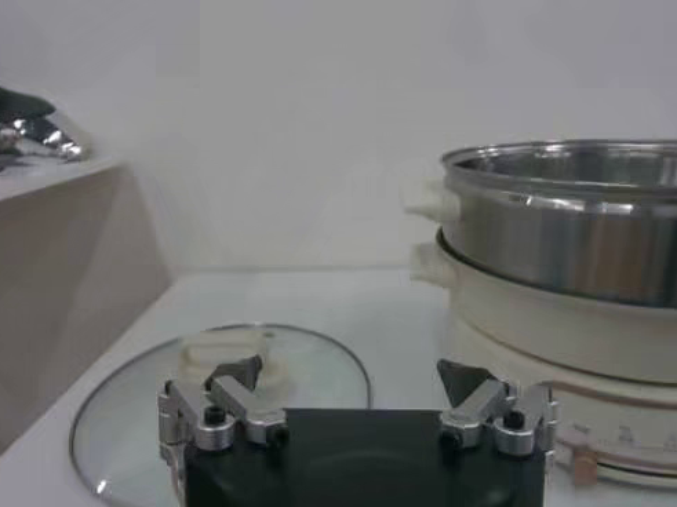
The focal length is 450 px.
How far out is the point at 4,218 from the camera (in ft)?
2.38

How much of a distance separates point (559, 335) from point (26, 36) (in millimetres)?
790

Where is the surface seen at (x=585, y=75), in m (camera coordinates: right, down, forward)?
(0.350, -0.253, 0.642)

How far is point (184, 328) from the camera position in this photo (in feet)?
1.90

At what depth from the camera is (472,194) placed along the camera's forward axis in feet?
1.06

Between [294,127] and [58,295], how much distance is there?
0.49 meters

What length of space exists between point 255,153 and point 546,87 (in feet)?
1.43

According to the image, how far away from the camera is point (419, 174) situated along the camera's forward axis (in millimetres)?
690

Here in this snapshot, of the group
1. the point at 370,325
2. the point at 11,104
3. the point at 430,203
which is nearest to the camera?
the point at 430,203

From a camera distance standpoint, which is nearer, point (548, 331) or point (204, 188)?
point (548, 331)

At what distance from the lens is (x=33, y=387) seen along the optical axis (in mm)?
817

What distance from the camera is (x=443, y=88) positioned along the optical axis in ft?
2.15

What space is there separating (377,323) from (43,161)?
506 millimetres

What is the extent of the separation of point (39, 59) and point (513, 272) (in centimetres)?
72.8

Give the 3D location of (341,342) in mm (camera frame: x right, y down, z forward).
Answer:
(3, 104, 531)

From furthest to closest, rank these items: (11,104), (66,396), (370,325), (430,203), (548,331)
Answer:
(11,104)
(370,325)
(66,396)
(430,203)
(548,331)

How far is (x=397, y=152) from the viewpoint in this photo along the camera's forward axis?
0.68m

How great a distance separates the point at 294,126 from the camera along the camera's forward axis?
67.5cm

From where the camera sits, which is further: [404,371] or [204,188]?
[204,188]

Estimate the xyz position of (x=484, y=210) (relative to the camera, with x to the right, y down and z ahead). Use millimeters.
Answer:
(101, -30, 314)

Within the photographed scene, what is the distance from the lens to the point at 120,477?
0.36m

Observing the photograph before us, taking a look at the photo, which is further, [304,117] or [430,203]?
[304,117]
